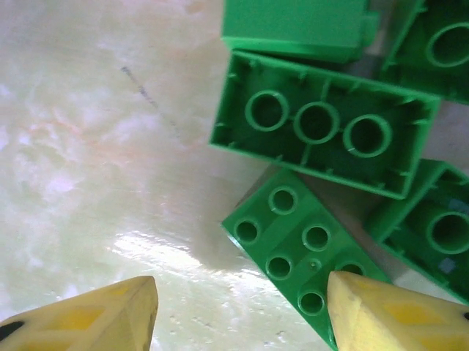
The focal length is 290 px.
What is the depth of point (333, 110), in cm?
8.8
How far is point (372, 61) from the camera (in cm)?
10.4
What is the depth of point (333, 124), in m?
0.088
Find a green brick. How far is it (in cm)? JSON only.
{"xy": [295, 240], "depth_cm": 9.7}
